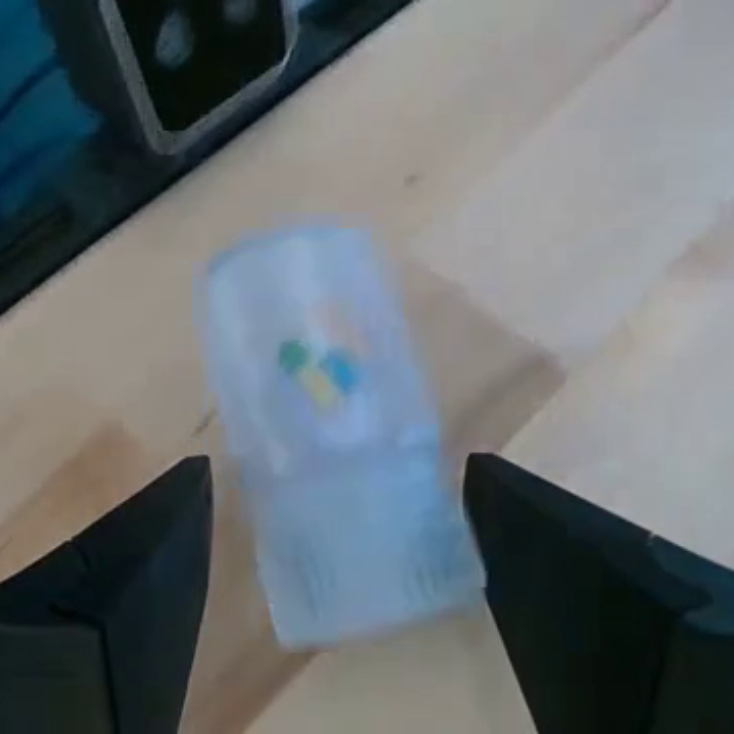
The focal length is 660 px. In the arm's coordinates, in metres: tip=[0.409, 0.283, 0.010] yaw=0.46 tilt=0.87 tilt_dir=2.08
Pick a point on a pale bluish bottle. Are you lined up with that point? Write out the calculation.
Pale bluish bottle: at (323, 439)
Spot straight below the gripper: (350, 479)
Gap right in the picture ≈ -0.004 m
Gap up in the picture ≈ 0.003 m
Picture right, in the arm's axes = (cos(yaw), sin(yaw)) = (cos(0.46), sin(0.46)) = (0.896, 0.444)
Picture up, in the arm's axes = (-sin(yaw), cos(yaw)) = (-0.444, 0.896)
Move = gap right · picture right + gap up · picture up = -0.004 · (0.896, 0.444) + 0.003 · (-0.444, 0.896) = (-0.005, 0.001) m
Goal = tip + move = (0.409, 0.283) + (-0.005, 0.001) = (0.404, 0.284) m
Distance to move = √((-0.005)² + 0.001²) = 0.005 m
Lined up (within 0.02 m)? 0.005 < 0.02, so yes
